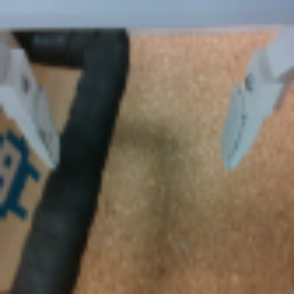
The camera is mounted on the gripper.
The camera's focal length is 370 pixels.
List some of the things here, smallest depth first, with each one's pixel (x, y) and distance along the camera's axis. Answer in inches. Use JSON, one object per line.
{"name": "black foam tube", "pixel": [50, 264], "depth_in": 7.0}
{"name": "black foam tube", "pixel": [43, 47], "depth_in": 10.6}
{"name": "cardboard box", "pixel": [22, 176], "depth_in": 11.0}
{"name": "cardboard box", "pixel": [61, 85], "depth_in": 13.0}

